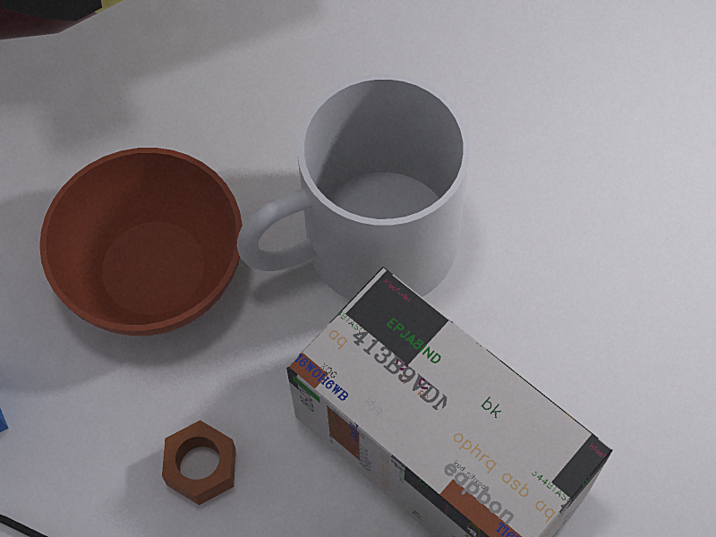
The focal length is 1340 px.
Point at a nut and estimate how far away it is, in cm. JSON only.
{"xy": [191, 441], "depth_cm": 63.7}
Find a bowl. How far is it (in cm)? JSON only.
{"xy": [141, 241], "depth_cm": 68.8}
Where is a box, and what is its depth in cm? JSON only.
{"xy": [441, 420], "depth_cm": 57.4}
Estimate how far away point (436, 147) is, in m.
0.654
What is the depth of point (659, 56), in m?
0.733
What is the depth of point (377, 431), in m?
0.573
